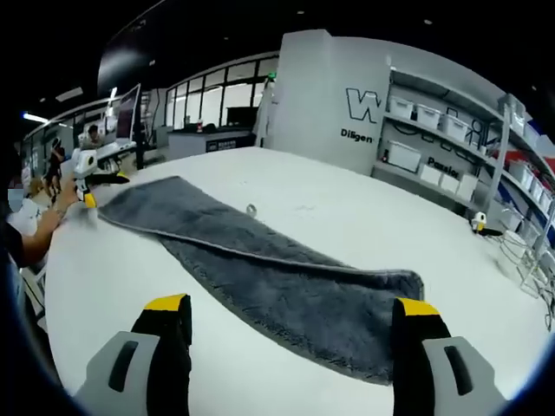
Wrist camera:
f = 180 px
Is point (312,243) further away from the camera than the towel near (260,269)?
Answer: yep
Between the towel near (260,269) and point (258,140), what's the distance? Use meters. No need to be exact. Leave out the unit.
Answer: 2.61
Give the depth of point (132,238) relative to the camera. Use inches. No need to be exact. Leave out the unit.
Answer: 10
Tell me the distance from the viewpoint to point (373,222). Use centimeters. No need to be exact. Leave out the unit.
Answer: 44
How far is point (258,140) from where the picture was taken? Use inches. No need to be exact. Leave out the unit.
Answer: 100
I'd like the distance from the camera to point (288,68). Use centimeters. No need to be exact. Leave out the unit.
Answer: 214
